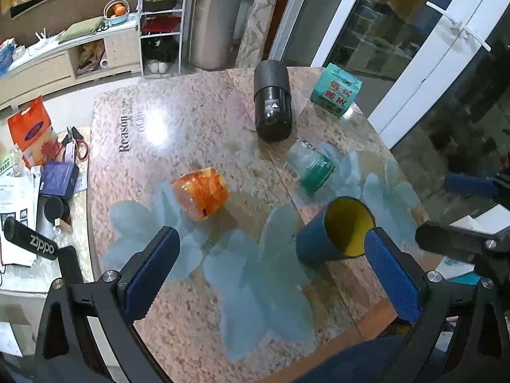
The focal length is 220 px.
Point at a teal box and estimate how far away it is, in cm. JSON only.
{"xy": [337, 89], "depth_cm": 45.9}
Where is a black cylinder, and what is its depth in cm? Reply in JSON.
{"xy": [272, 108], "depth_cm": 37.5}
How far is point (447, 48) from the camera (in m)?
0.508
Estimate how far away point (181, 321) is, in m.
0.220
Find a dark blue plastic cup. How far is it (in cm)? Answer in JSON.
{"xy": [320, 242], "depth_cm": 24.0}
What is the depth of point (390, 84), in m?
2.613
